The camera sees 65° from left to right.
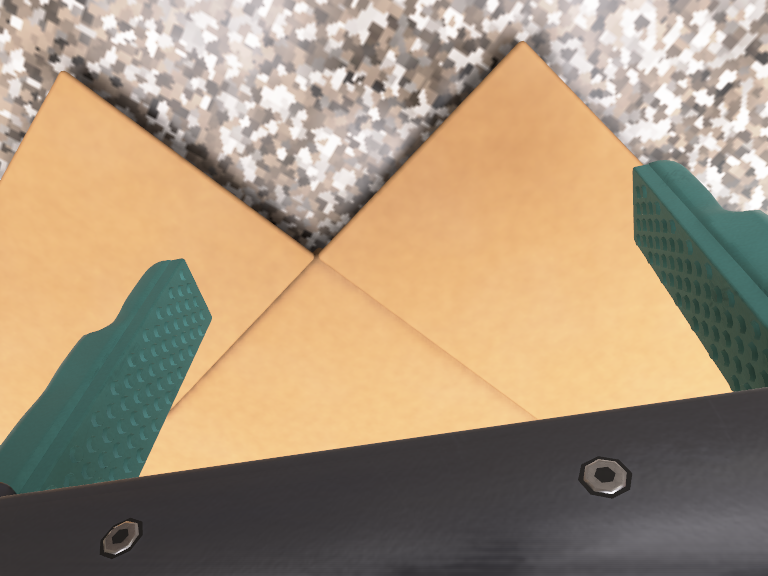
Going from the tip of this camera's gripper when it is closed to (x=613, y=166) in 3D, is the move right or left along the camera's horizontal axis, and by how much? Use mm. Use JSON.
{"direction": "right", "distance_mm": 70}

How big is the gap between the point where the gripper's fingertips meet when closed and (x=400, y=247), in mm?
64

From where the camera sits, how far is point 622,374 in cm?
24.5

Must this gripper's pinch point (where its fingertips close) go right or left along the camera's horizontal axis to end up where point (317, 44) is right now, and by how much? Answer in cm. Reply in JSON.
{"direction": "left", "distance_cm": 2.6}

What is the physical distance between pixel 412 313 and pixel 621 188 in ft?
0.283

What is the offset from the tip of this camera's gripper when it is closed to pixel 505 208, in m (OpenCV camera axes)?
(0.037, -0.017, 0.055)

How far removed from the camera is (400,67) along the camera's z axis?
0.193 metres

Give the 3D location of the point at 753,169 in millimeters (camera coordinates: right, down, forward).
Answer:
(127, -41, 208)

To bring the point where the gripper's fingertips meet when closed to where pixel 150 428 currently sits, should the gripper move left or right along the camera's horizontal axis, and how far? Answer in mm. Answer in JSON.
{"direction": "left", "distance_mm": 54}

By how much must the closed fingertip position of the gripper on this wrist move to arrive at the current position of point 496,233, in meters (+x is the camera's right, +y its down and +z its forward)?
(0.035, -0.009, 0.060)

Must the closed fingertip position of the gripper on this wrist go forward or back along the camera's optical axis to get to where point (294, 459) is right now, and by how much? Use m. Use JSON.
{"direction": "back", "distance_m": 0.084}

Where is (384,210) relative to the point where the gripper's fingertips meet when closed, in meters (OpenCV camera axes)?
(-0.005, -0.017, 0.056)

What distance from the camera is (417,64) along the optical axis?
0.632 feet

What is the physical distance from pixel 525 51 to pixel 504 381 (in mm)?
130

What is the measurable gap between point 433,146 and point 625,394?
135 millimetres

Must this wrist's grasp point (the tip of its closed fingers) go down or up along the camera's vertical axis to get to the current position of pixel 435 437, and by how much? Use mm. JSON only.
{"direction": "down", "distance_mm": 26}

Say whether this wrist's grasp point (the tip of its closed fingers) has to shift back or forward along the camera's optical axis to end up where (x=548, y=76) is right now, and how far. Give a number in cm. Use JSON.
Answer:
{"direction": "forward", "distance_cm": 3.0}

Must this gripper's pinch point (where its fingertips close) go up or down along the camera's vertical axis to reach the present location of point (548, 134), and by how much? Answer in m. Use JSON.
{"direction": "up", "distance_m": 0.039}

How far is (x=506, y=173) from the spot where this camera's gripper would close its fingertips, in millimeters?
66

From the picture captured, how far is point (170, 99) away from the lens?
201 mm
